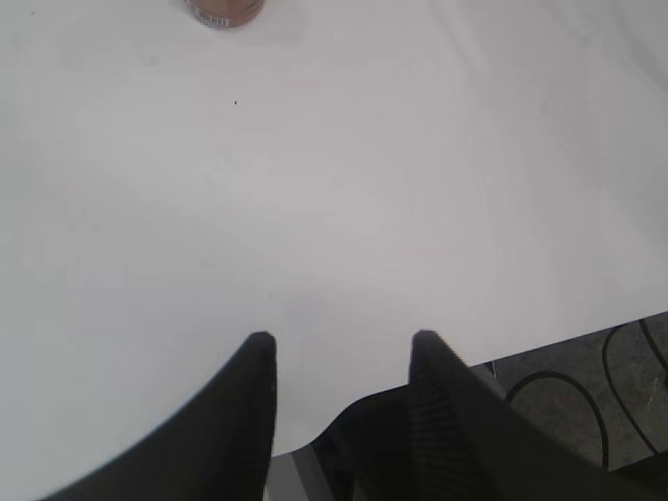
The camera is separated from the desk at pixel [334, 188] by 370 millimetres.
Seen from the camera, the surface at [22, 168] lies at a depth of 327 millimetres.
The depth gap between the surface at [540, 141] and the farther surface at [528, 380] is 922 millimetres.
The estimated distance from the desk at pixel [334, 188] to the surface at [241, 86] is 95 millimetres.
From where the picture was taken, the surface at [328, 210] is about 370 millimetres away.
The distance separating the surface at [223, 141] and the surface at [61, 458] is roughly 235 millimetres.
